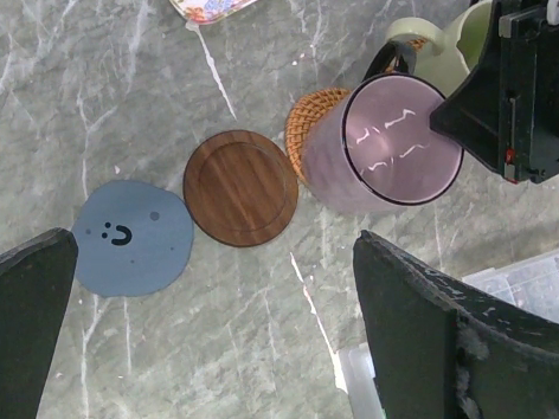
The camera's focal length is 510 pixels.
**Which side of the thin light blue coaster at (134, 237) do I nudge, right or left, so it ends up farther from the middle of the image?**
right

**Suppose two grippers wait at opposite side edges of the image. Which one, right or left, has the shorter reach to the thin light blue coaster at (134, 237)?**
left

